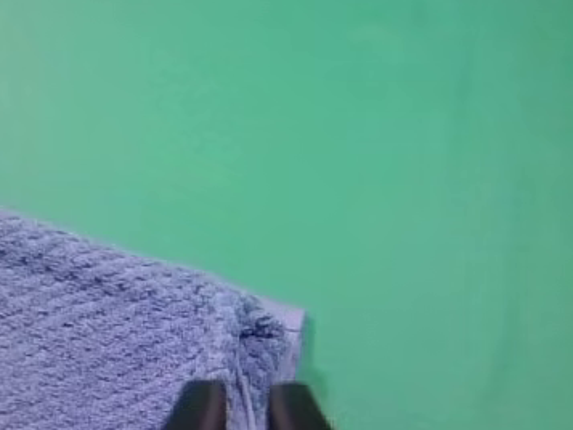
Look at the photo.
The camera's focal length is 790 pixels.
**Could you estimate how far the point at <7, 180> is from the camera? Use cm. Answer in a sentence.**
The z-distance from the camera to the point at <7, 180> is 39.6 centimeters.

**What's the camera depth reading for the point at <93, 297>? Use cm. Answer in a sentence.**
The point at <93, 297> is at a depth of 34.9 centimeters.

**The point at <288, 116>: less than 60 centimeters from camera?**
yes

